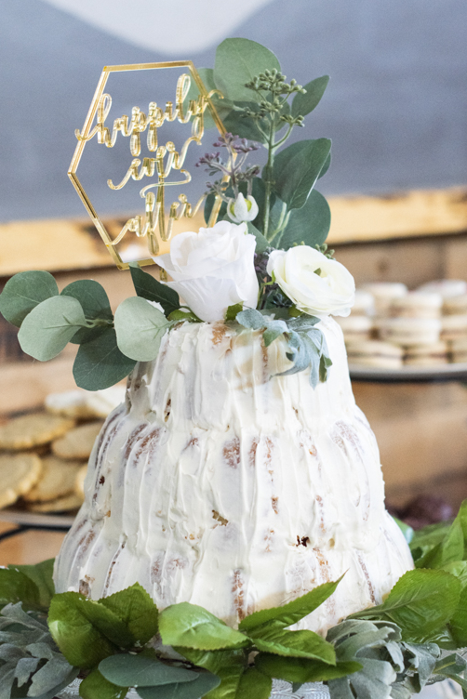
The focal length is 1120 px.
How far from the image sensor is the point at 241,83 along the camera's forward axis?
0.82 m

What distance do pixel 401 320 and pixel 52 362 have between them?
479mm

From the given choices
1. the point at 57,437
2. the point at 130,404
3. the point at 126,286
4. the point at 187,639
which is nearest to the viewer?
the point at 187,639

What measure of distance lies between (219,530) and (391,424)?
3.87 feet

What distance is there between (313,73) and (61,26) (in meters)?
0.48

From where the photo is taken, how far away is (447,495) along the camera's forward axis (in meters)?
1.99

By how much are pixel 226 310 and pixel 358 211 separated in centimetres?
102

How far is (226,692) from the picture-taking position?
2.25 feet

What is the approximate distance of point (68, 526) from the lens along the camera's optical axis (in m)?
1.19

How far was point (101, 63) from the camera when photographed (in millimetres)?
1574

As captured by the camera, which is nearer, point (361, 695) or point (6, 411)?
point (361, 695)

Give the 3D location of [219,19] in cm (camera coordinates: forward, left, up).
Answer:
(170, 2, 50)

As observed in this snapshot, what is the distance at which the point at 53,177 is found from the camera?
1521 mm

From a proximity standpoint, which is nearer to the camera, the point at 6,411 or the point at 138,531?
the point at 138,531

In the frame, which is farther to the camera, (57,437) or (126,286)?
(126,286)

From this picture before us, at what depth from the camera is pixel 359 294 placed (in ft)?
5.43

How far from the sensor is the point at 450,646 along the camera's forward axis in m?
0.78

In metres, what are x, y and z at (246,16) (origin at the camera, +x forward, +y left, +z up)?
(1.73, -0.02, 0.51)

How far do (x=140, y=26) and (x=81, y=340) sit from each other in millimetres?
931

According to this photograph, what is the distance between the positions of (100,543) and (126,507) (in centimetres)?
4

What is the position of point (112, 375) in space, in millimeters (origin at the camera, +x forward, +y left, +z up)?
(786, 85, -18)

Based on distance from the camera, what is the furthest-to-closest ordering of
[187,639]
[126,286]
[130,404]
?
[126,286] > [130,404] > [187,639]

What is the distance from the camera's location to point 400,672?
2.35 ft
